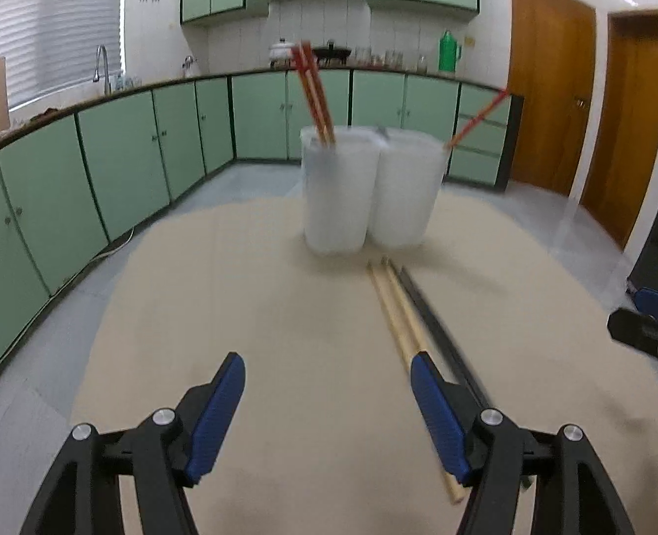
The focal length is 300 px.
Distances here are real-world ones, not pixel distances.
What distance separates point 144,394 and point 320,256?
22.0 centimetres

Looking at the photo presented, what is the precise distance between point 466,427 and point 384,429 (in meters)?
0.12

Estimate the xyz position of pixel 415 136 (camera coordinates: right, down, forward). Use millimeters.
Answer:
(100, -153, 318)

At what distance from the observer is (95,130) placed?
3.203 feet

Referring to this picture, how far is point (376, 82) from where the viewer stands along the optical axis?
1775 mm

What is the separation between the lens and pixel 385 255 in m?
0.33

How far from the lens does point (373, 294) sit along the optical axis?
0.28 m

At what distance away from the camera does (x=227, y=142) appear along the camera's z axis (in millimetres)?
2179

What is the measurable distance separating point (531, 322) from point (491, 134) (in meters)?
2.04

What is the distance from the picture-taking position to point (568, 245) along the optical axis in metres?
1.44

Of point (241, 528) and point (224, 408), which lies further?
point (241, 528)

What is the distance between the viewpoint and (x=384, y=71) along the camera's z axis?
171.2 centimetres

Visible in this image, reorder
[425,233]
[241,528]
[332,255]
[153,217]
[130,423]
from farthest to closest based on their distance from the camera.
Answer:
[153,217], [425,233], [332,255], [130,423], [241,528]

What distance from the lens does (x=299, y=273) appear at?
0.30m

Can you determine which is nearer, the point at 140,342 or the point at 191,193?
the point at 140,342

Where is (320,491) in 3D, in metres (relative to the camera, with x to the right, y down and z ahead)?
(-0.005, 0.128, 0.138)

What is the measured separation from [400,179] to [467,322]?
0.498 ft

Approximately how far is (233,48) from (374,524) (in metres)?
3.23

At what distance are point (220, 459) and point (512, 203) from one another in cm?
229.4

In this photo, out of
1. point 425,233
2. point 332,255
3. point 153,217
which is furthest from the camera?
point 153,217

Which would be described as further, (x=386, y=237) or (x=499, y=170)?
(x=499, y=170)

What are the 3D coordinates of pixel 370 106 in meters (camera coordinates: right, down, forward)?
(0.289, -1.124, 1.891)

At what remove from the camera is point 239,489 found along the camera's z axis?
0.14m
